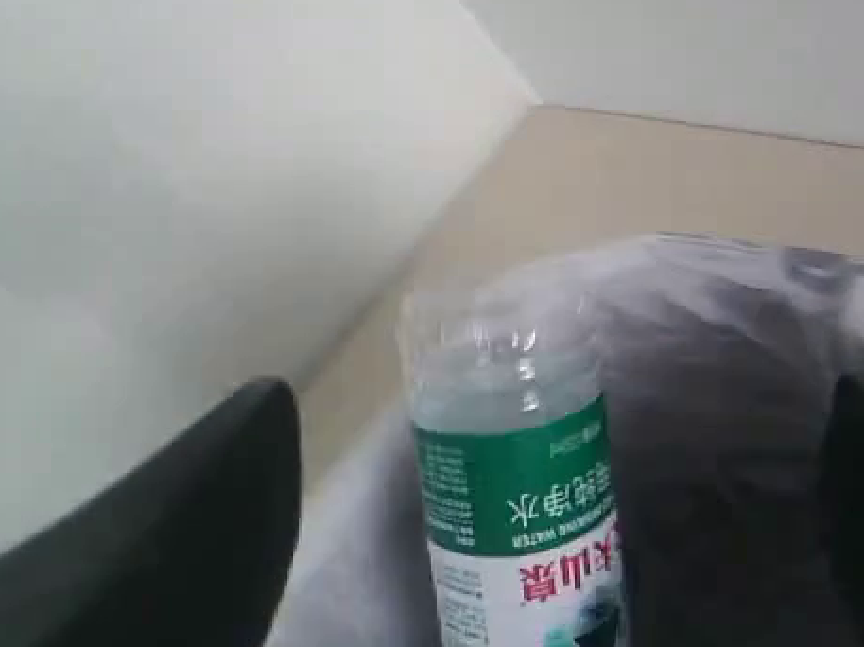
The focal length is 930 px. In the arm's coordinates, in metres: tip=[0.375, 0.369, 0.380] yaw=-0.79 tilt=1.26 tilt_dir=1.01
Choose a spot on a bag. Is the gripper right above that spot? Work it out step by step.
Bag: pixel (774, 403)
Where the gripper would land: below the picture
Gap right in the picture ≈ -0.035 m
Gap up in the picture ≈ 0.137 m
Picture right, in the arm's axes = (cos(yaw), sin(yaw)) = (cos(-0.79), sin(-0.79)) = (0.704, -0.710)
Picture up, in the arm's axes = (-sin(yaw), cos(yaw)) = (0.710, 0.704)
Move = gap right · picture right + gap up · picture up = -0.035 · (0.704, -0.710) + 0.137 · (0.710, 0.704) = (0.073, 0.121) m
Goal = tip + move = (0.375, 0.369) + (0.073, 0.121) = (0.448, 0.490) m
Length of the move = √(0.073² + 0.121²) = 0.141 m
Lined up (within 0.02 m)? 0.141 ≥ 0.02, so no
